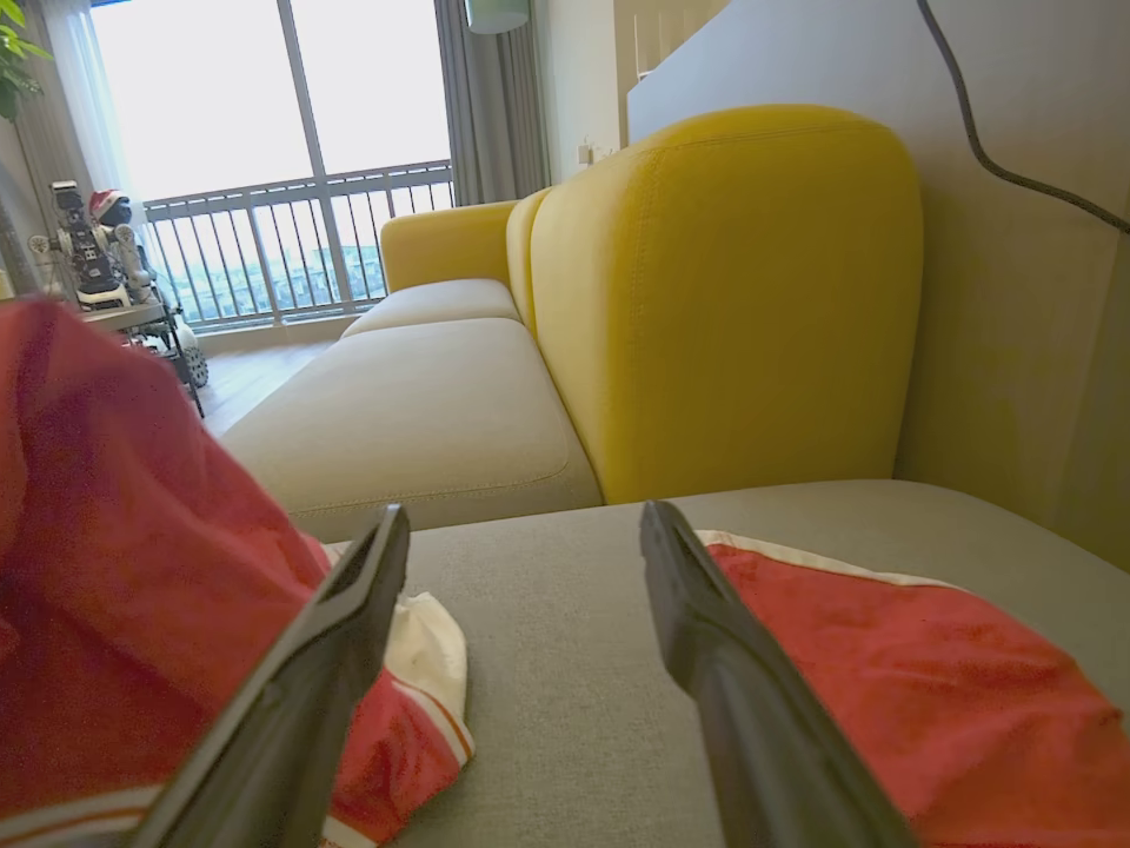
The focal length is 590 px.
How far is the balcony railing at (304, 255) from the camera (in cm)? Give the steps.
Real size ≈ 71.7 cm
Edge pixels: (295, 180), (313, 317)
Apparent size = √((313 − 295)² + (317 − 180)²) = 138 px
Distance from the camera = focal length × real size ÷ apparent size = 590 × 71.7 ÷ 138 = 306.5 cm
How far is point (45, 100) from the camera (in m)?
2.74
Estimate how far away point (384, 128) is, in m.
2.98
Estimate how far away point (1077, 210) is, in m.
0.35
